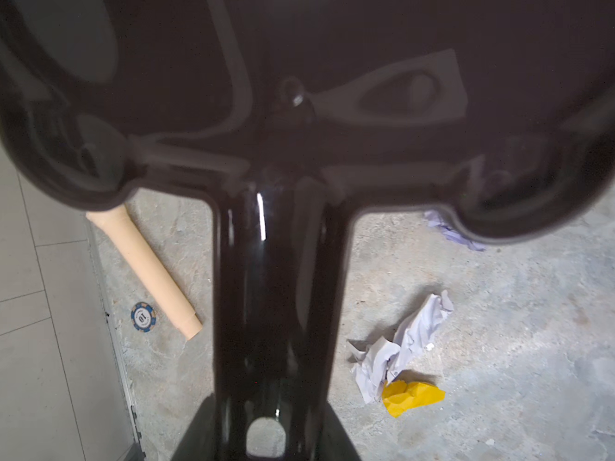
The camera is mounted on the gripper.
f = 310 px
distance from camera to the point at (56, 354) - 15.1 in.
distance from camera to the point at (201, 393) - 16.0 in.
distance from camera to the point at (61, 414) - 14.7 in.
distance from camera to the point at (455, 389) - 14.4 in.
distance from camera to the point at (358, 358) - 14.7 in.
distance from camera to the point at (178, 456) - 2.6 in.
